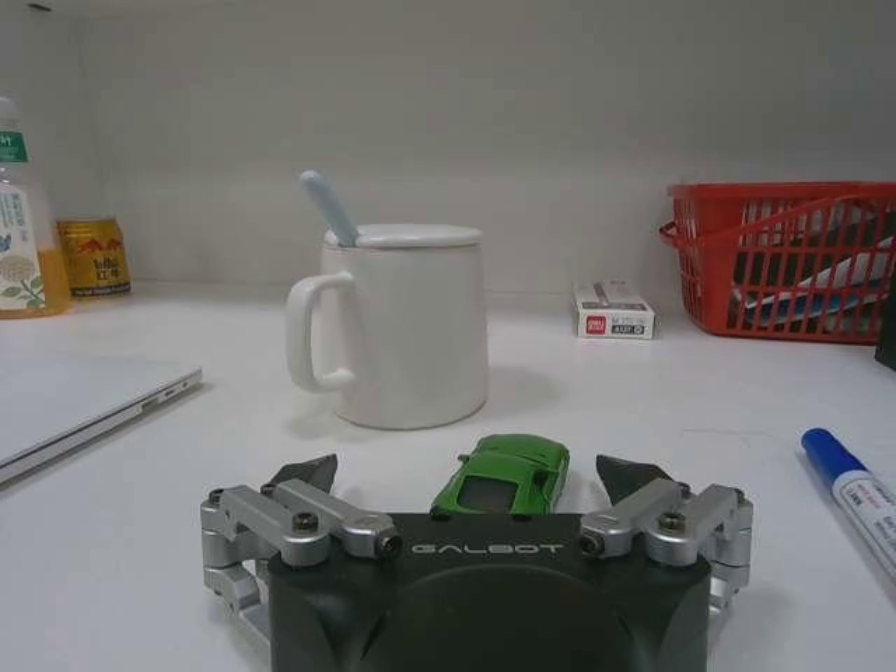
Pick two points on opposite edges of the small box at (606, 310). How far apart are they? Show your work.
True size ≈ 5.8 cm
Edge pixels: (576, 310), (653, 310)
Apparent size = 653 - 576 = 77 px
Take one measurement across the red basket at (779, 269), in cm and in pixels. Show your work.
True size ≈ 11.6 cm
Edge pixels: (779, 184), (779, 339)
Apparent size = 339 - 184 = 155 px
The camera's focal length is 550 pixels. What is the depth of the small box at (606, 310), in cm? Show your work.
Depth = focal length × true size / apparent size = 550 × 5.8 / 77 = 41.4 cm
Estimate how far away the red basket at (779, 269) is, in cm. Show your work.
Depth = focal length × true size / apparent size = 550 × 11.6 / 155 = 41.2 cm
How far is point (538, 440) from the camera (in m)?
0.222
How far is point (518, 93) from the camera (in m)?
0.565
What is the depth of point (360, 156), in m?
0.627
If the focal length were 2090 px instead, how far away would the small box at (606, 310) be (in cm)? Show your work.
Depth = focal length × true size / apparent size = 2090 × 5.8 / 77 = 157.4 cm
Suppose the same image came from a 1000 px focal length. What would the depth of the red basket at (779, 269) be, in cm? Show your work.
Depth = focal length × true size / apparent size = 1000 × 11.6 / 155 = 74.8 cm
